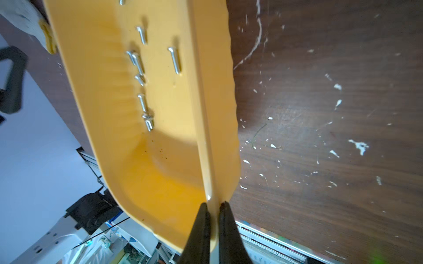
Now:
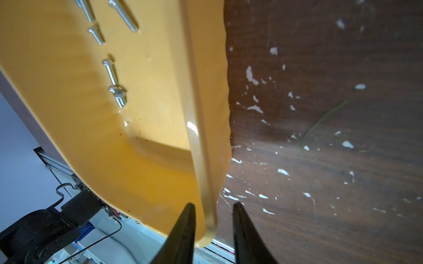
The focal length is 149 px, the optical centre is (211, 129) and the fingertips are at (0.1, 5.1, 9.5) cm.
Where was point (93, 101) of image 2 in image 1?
[127, 122]
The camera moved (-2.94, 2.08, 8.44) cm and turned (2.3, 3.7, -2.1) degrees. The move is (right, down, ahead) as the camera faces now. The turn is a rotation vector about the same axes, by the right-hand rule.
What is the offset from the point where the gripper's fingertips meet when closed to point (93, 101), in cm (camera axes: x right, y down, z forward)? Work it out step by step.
In image 1: (127, 122)
Lens distortion: small
Without the rotation = (127, 122) rotated by (-2.3, -3.7, 2.1) degrees = (114, 124)
Disparity in y = 124 - 101 = 23 px
Pixels from centre = 124 - 129 = -5 px
Depth = (focal length * move down - pixels from centre * move ahead) / disparity = (149 * 2.08 - (-5) * 8.44) / 23 = (309.92 - (-42.2)) / 23 = 352.12 / 23 = 15.3 cm
Right of the camera ≈ -12.1 cm
Down from the camera ≈ -2.7 cm
From the fingertips = (right, down, depth) - fingertips = (-12.1, -2.7, 15.3) - (0.1, 5.1, 9.5) = (-12.2, -7.8, 5.8) cm
Between the fingers? no
